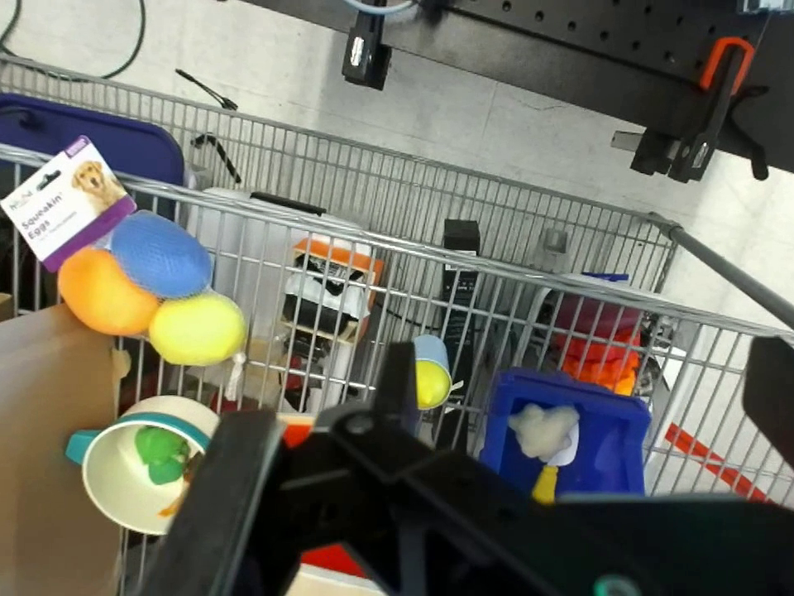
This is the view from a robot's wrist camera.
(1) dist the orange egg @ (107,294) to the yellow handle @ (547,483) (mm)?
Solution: roughly 442mm
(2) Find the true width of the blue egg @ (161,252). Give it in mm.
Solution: roughly 59mm
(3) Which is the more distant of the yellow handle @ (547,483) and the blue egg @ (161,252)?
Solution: the yellow handle
